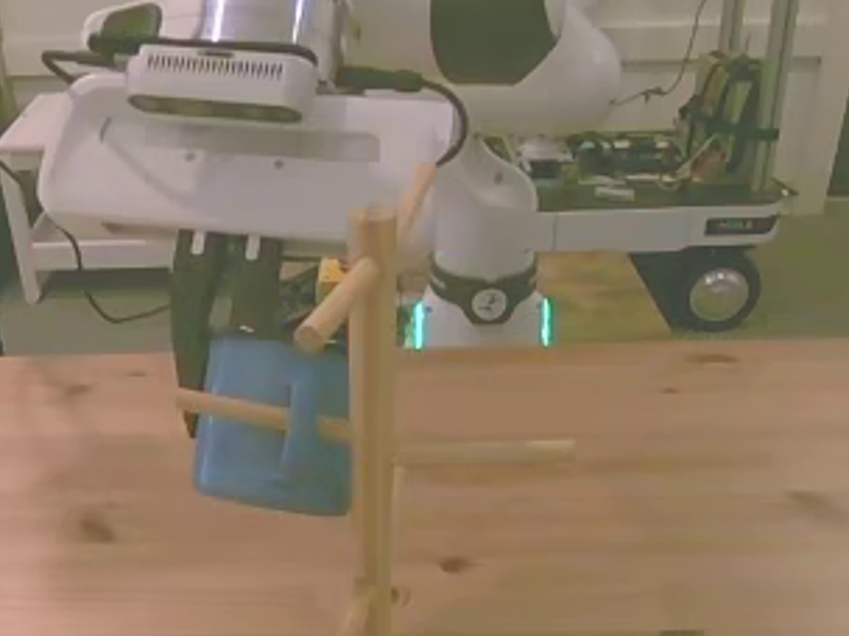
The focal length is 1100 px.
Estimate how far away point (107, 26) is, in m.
0.548
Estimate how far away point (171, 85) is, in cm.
54.6
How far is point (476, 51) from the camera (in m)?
0.594
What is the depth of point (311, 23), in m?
0.533
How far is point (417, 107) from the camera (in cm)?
53.2
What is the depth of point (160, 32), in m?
0.540
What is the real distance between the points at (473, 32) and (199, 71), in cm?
14.9
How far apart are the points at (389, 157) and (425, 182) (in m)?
0.022
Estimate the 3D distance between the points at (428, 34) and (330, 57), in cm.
8.3
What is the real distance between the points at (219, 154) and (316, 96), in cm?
5.6
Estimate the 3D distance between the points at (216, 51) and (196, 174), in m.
0.059
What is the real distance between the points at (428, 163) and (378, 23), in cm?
12.7
